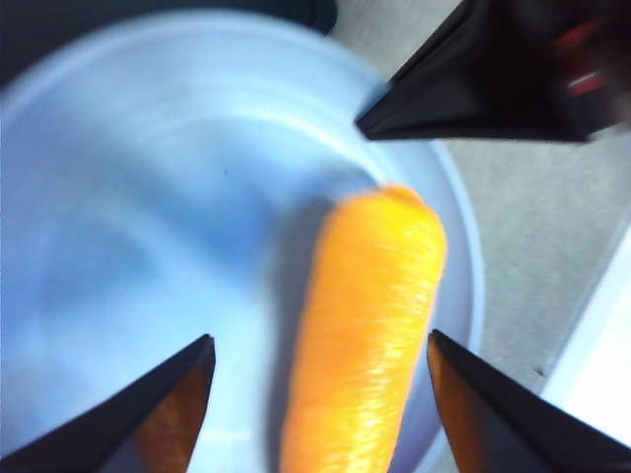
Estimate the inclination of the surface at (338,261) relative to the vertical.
51 deg

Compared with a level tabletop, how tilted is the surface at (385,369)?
7 deg

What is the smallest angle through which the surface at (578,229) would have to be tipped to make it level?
0 deg

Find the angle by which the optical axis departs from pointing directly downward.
17 deg

